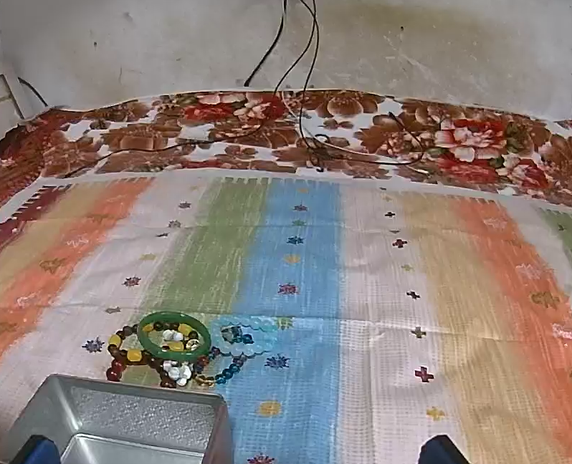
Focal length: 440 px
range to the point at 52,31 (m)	1.17
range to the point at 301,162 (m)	0.89
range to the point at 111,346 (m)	0.40
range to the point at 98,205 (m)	0.73
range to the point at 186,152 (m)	0.96
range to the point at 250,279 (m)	0.52
